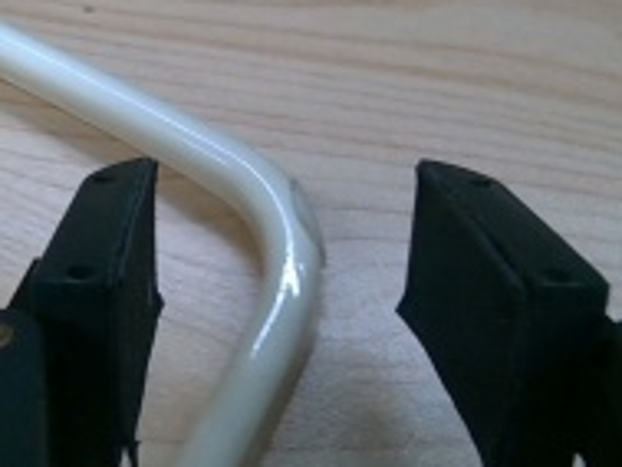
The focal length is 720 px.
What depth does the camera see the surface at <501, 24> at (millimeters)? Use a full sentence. The surface at <501, 24> has a depth from the camera of 170 millimeters.
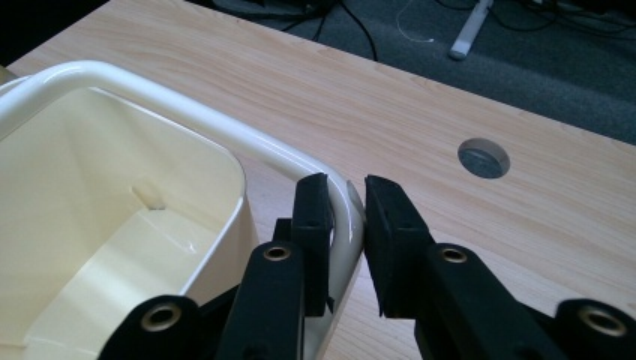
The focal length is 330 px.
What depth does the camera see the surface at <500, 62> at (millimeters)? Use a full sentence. The surface at <500, 62> has a depth from the camera of 1341 millimeters.
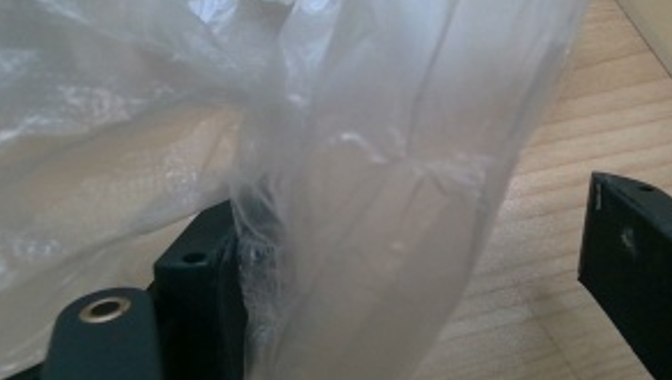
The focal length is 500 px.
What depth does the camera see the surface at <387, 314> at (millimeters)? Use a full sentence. The surface at <387, 314> has a depth from the camera of 93 millimeters.
